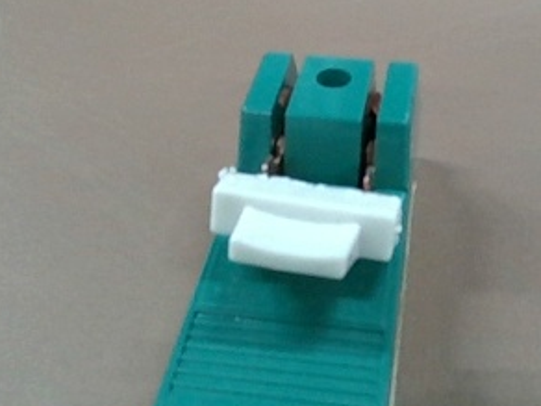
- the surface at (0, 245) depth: 21.1 centimetres.
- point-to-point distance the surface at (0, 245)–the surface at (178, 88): 8.9 centimetres.
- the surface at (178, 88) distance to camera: 26.7 centimetres.
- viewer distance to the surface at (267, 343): 14.3 centimetres.
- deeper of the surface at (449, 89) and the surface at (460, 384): The surface at (449, 89).
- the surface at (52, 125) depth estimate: 25.4 centimetres.
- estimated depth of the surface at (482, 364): 16.8 centimetres.
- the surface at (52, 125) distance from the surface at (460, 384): 16.4 centimetres.
